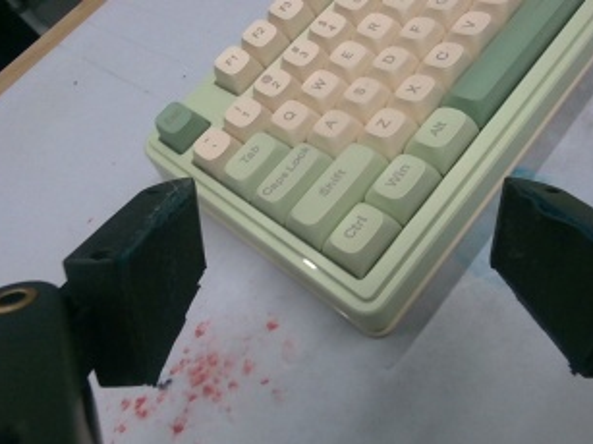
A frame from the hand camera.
Pushing a blind up over this picture from the bottom, which disappears first: the space bar at (487,82) or the Ctrl key at (367,230)? -> The Ctrl key.
As a shutter curtain closes across the frame starting from the right, which is hidden last, the space bar at (487,82) or the Ctrl key at (367,230)? -> The Ctrl key.
Moving the space bar at (487,82) the least distance sideways to touch a side border, which border, left or right, would it touch? -> Right.
